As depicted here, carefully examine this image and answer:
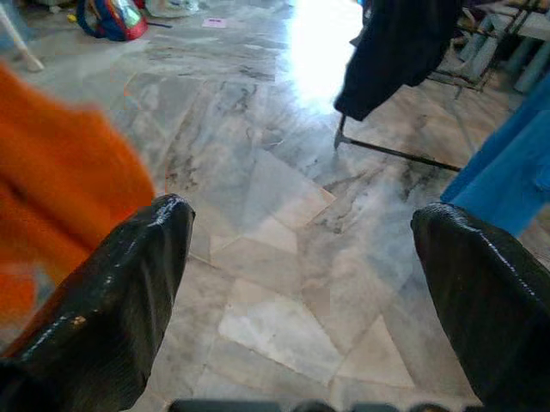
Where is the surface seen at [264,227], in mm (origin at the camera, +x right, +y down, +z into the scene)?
(-30, 72, 994)

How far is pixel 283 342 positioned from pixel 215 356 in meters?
0.154

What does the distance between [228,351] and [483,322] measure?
779 millimetres

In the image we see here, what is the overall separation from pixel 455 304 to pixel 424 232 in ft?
0.074

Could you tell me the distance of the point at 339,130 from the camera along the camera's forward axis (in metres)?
1.233

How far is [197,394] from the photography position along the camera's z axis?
27.96 inches

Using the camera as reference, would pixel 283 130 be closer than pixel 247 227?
No

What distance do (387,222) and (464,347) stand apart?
39.68 inches

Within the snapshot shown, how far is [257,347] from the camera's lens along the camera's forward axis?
0.781m

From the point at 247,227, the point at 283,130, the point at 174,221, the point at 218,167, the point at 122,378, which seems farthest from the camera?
the point at 283,130

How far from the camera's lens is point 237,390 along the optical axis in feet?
2.370

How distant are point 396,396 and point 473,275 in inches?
31.57

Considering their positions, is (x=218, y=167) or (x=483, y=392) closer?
(x=483, y=392)

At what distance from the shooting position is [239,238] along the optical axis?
0.964 meters

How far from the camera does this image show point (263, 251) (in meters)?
0.940

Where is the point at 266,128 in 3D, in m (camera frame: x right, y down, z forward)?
(-0.030, -0.279, 1.306)

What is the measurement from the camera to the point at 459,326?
3.09 inches

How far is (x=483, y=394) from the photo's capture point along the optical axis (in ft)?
0.232

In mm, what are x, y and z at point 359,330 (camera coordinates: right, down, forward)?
(201, 302, 820)

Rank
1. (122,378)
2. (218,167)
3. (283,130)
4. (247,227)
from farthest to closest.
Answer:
1. (283,130)
2. (218,167)
3. (247,227)
4. (122,378)

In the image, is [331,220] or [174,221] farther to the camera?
[331,220]

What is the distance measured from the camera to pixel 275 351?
0.777 m

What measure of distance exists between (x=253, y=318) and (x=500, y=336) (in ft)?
2.636
